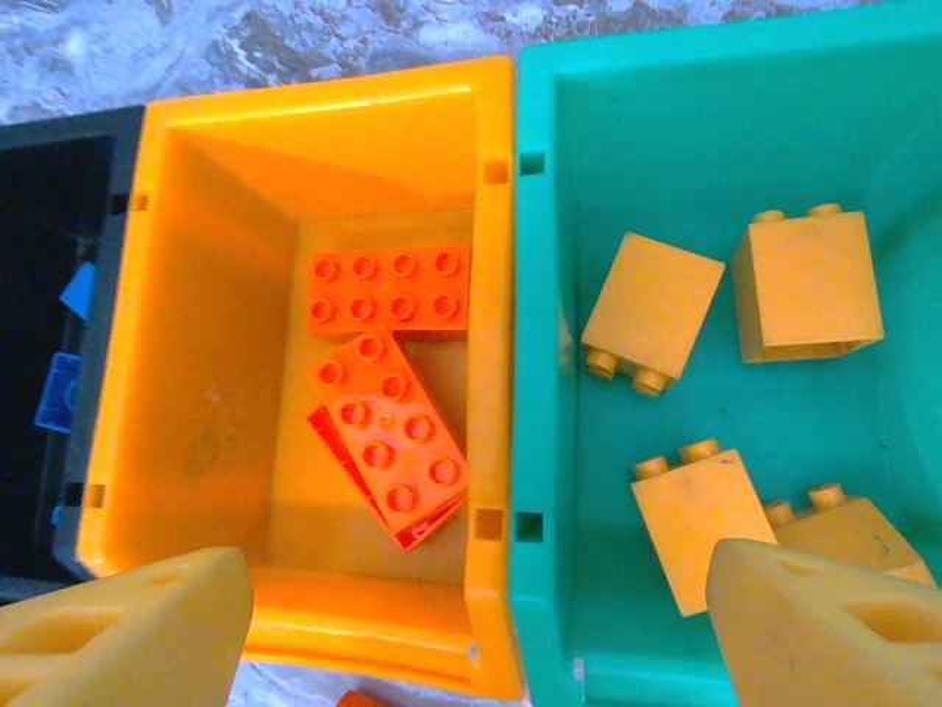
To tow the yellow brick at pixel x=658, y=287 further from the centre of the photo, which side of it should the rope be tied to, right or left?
right

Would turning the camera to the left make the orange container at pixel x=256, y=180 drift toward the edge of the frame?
no

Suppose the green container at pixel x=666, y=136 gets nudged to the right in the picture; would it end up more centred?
no

